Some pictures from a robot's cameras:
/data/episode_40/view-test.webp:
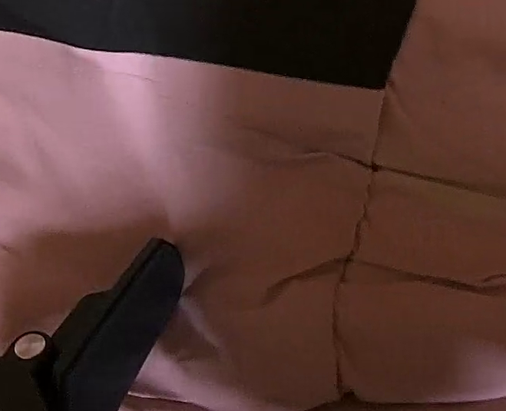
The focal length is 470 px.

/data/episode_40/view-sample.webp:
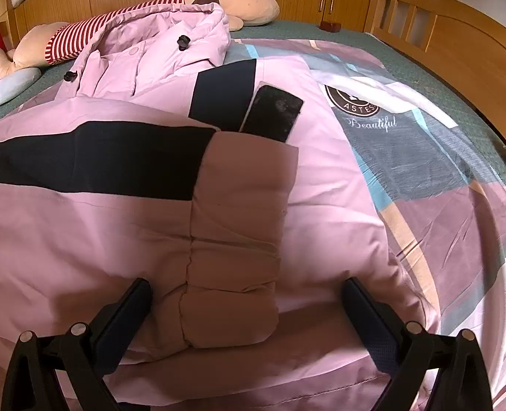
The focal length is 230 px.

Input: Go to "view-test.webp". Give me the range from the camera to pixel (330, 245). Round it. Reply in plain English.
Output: Seen from the camera, pixel (330, 245) lies at a depth of 0.10 m.
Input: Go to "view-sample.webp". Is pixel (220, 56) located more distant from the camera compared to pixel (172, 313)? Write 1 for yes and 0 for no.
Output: 1
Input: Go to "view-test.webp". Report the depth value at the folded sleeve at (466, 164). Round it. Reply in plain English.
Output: The distance from the camera to the folded sleeve at (466, 164) is 0.09 m.
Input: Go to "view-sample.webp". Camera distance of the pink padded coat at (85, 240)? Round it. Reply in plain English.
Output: The z-distance from the camera to the pink padded coat at (85, 240) is 0.10 m.
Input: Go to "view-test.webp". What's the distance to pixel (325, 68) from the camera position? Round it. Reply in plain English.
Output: From the lens, pixel (325, 68) is about 0.10 m away.
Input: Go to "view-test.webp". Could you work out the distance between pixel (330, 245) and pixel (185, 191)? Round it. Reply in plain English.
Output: In the real scene, pixel (330, 245) and pixel (185, 191) are separated by 0.04 m, point to point.
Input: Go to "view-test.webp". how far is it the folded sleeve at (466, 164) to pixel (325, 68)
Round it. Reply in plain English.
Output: The segment joining the folded sleeve at (466, 164) and pixel (325, 68) has a length of 0.04 m.
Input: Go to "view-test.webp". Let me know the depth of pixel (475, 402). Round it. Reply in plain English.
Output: Relative to the camera, pixel (475, 402) sits at a depth of 0.09 m.
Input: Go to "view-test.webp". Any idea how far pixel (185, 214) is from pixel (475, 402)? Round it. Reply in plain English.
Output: The distance separating pixel (185, 214) and pixel (475, 402) is roughly 0.08 m.
